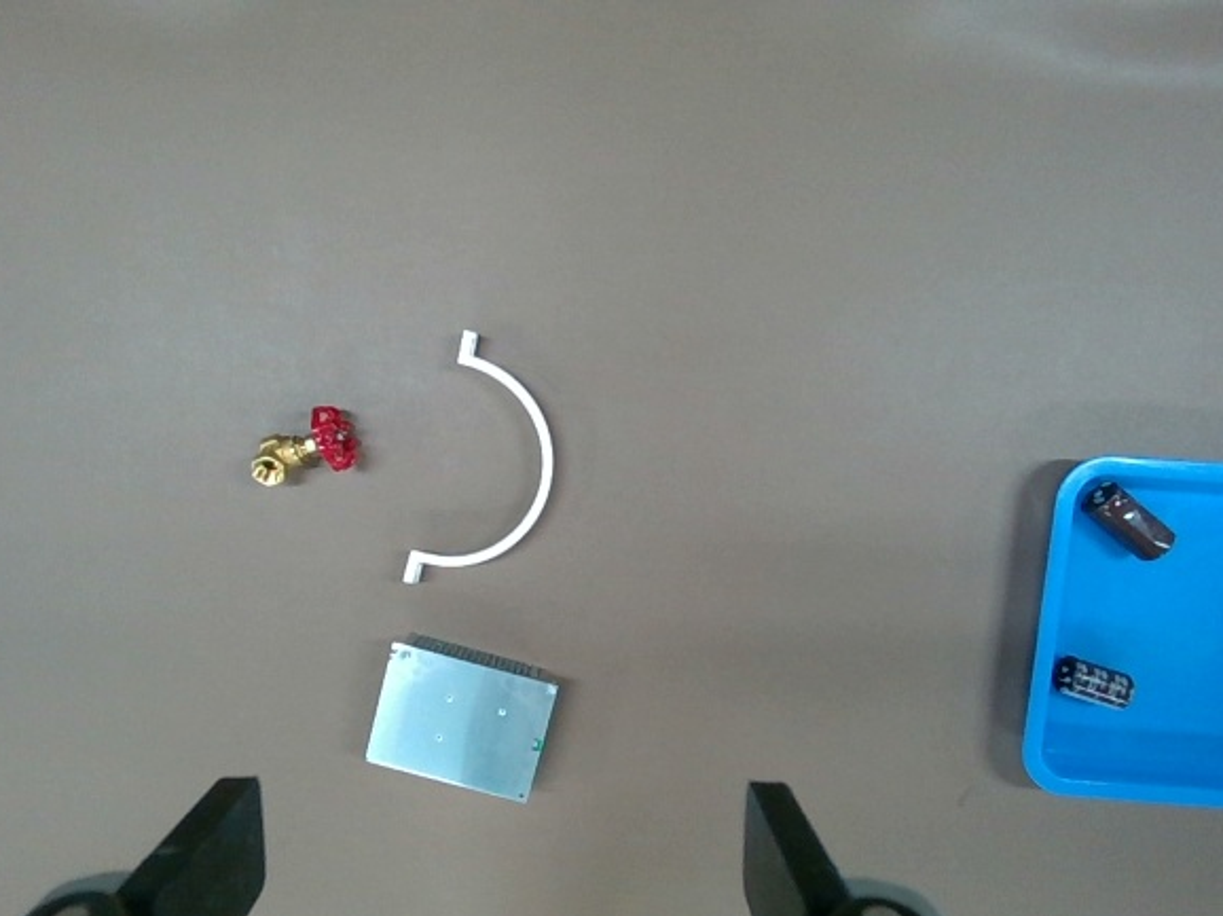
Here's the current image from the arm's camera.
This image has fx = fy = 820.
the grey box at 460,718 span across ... 0.130 m.
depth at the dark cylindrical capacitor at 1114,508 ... 0.606 m.
